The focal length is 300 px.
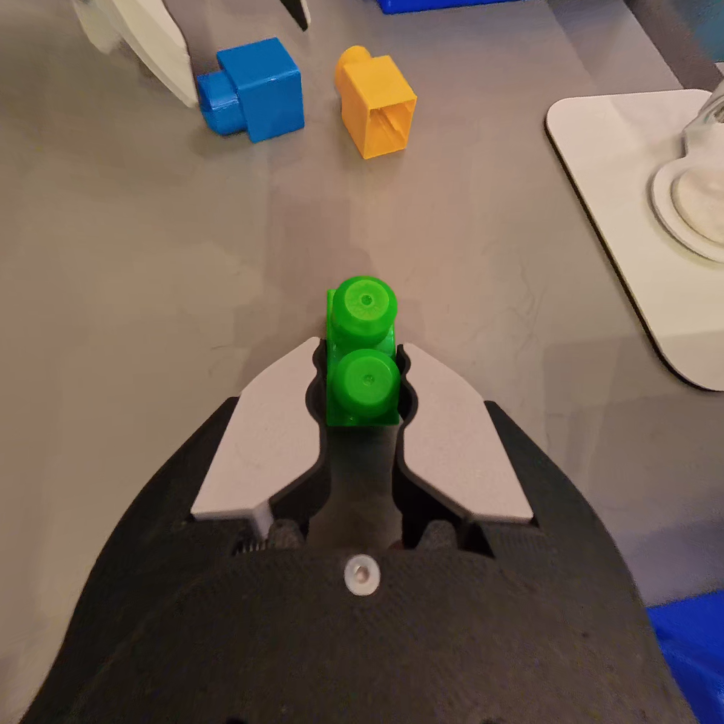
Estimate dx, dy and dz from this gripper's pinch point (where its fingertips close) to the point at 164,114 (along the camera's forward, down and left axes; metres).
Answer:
(0.051, -0.152, 0.128)

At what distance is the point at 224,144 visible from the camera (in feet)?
0.63

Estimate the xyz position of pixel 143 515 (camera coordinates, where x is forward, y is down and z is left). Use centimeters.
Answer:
(6.2, 3.1, 4.5)

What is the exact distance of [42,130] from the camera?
18.4 centimetres

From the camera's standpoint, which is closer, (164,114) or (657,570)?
(657,570)

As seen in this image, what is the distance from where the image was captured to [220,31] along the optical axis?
0.22 metres

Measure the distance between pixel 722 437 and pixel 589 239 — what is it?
0.13 metres

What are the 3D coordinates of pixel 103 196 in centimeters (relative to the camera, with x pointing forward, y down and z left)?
(17.4, -9.5, 14.8)

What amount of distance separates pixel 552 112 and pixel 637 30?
0.516 ft

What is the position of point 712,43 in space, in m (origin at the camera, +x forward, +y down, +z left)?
(0.272, -0.285, -0.314)

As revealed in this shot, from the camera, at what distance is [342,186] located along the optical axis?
192 mm

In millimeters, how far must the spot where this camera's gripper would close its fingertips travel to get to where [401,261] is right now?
67

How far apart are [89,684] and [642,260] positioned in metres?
0.28

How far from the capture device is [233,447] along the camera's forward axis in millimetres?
77

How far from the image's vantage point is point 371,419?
12.6cm

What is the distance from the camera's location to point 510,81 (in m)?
0.23

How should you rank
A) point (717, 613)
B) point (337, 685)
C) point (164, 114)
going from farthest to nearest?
1. point (164, 114)
2. point (717, 613)
3. point (337, 685)

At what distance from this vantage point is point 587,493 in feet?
0.49

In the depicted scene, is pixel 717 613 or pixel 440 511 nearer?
pixel 440 511

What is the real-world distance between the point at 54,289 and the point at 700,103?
1.521 ft

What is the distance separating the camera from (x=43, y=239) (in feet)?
0.54

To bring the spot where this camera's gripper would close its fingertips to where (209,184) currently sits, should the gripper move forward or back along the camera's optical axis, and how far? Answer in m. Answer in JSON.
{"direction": "forward", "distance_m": 0.038}

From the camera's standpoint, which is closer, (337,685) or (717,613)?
(337,685)

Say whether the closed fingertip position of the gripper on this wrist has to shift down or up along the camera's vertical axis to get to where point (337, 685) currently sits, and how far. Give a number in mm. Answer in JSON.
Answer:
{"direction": "down", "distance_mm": 49}

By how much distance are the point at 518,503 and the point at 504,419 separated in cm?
2.7

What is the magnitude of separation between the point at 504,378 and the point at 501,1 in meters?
0.34

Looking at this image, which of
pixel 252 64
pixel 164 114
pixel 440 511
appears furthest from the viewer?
pixel 164 114
